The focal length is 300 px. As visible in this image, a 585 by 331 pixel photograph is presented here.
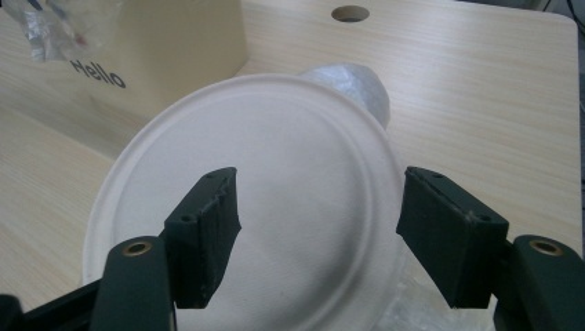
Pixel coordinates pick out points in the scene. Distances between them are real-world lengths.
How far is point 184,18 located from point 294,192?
18.1 centimetres

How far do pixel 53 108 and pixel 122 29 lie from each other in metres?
0.177

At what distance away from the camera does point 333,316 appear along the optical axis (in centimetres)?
12.1

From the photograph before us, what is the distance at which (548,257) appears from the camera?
60mm

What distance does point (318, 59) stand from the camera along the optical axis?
335 mm

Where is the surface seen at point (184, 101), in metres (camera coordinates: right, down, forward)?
(-0.071, -0.042, 0.197)

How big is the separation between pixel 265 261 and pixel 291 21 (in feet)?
1.146

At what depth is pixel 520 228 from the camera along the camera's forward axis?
0.651 ft

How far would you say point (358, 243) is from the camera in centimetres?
13.3

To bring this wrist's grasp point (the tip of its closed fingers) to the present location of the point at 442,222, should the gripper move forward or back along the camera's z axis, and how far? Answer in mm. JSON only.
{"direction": "back", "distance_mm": 35}

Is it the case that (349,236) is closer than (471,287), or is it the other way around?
(471,287)

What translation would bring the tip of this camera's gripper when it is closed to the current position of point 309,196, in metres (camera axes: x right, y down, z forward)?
(0.000, 0.009, 0.034)

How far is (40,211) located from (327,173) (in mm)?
234

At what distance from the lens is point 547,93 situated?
277 mm

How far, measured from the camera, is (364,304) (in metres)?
0.122

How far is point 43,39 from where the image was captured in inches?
8.71

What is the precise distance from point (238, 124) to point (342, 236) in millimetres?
89

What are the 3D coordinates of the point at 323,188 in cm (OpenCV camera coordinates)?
(1.5, 1.1, 14.6)

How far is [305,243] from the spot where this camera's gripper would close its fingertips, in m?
0.037

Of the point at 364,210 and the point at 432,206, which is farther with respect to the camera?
the point at 364,210

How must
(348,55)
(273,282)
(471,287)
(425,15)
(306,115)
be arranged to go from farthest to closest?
(425,15) → (348,55) → (306,115) → (273,282) → (471,287)

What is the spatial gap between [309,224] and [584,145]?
26.8 cm

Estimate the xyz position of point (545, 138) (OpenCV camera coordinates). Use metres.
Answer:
(0.208, -0.022, 0.244)

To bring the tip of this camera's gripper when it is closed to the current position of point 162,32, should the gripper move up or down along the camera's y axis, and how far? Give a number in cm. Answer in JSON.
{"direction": "up", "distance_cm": 10.8}

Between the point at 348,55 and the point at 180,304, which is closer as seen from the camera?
the point at 180,304

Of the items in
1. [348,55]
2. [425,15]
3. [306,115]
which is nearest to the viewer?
[306,115]

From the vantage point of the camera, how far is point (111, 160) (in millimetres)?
262
